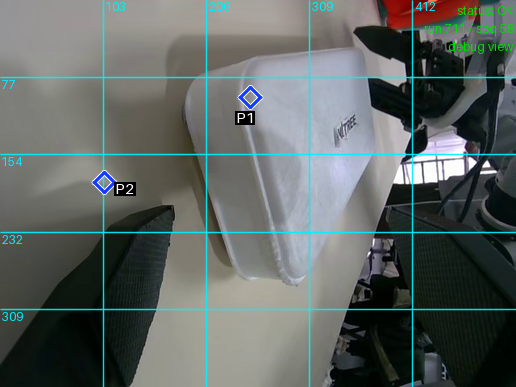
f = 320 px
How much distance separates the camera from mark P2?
around 3.4 inches

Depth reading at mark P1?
around 3.6 inches

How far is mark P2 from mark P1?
around 1.8 inches

